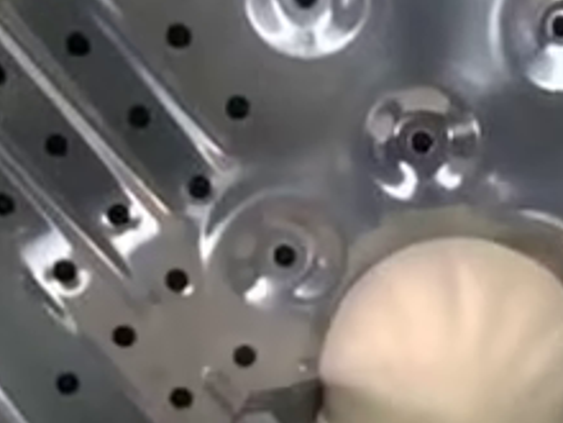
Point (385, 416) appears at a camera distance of 22.6 cm.
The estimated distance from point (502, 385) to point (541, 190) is 5.7 cm.
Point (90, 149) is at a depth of 24.3 cm.
